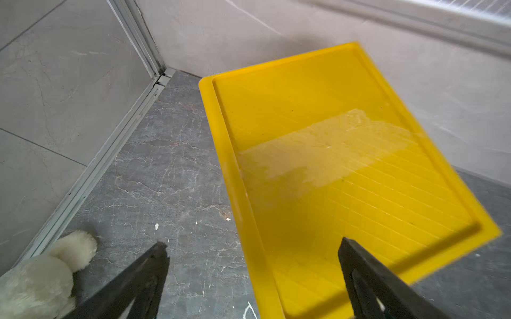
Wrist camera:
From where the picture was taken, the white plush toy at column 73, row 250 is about 285 millimeters away.
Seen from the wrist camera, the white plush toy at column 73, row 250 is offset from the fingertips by 289 millimeters to the left.
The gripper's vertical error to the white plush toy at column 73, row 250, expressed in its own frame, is 172 millimeters down.
